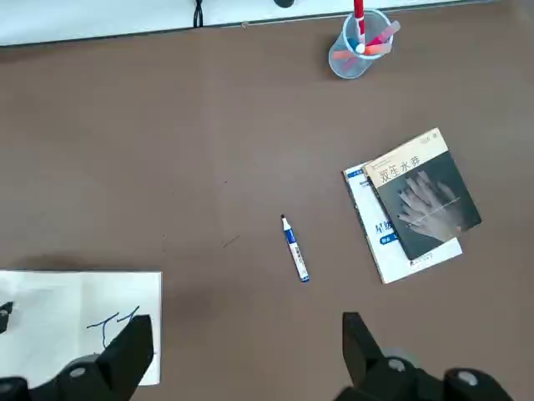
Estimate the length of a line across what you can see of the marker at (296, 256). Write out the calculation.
Actual size ≈ 13.3 cm
Endpoints: (283, 215), (305, 281)
Size in pixels = √((305 − 283)² + (281 − 215)²) = 70 px
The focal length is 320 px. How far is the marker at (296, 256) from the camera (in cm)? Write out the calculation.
Depth = focal length × actual size ÷ size in pixels = 320 × 13.3 ÷ 70 = 60.8 cm
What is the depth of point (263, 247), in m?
0.628
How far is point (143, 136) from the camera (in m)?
0.617
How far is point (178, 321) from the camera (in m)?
0.614
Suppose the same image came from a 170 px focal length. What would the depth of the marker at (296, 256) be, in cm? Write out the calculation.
Depth = focal length × actual size ÷ size in pixels = 170 × 13.3 ÷ 70 = 32.3 cm
